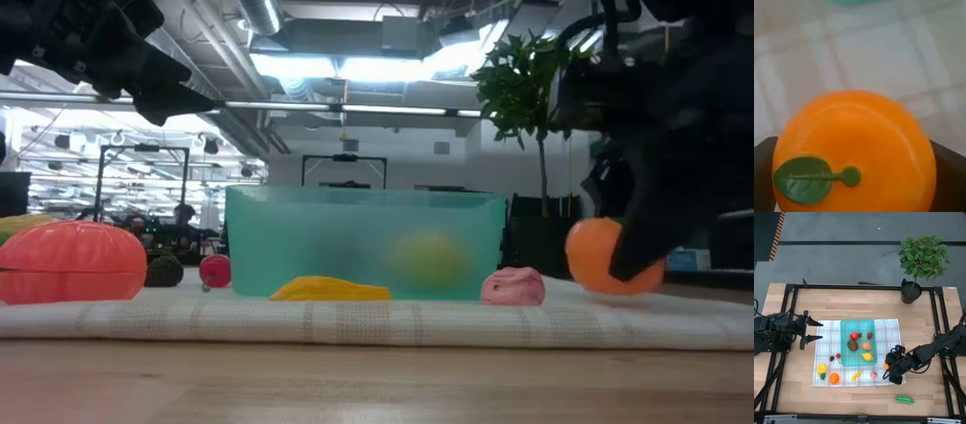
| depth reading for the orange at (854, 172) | 7.3 cm |
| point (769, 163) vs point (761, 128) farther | Point (761, 128) |
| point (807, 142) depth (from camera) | 7.5 cm |
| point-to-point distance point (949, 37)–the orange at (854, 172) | 9.1 cm |
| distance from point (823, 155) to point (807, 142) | 0.6 cm |
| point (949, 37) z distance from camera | 13.6 cm |
